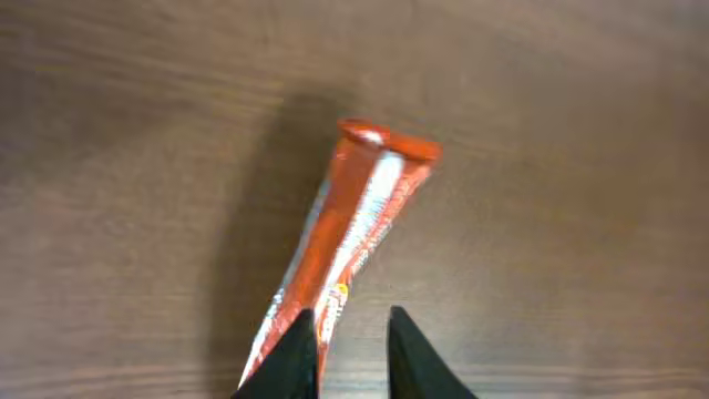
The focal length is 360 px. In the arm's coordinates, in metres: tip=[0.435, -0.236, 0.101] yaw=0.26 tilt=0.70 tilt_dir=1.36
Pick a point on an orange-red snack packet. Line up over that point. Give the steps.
Orange-red snack packet: pixel (358, 222)
Going straight down, the gripper lands at: (283, 291)
Offset right in the image ≈ 0.037 m
Offset up in the image ≈ 0.037 m
Image right, in the arm's axes = (cos(yaw), sin(yaw)) = (cos(0.26), sin(0.26)) = (0.966, 0.257)
Image up, in the arm's axes = (-sin(yaw), cos(yaw)) = (-0.257, 0.966)
Move = offset right × image right + offset up × image up = 0.037 × (0.966, 0.257) + 0.037 × (-0.257, 0.966) = (0.026, 0.045) m
New position = tip + move = (0.435, -0.236) + (0.026, 0.045) = (0.461, -0.191) m
Distance to move = √(0.026² + 0.045²) = 0.052 m
Lined up to begin with (within 0.02 m)? 0.052 ≥ 0.02, so no
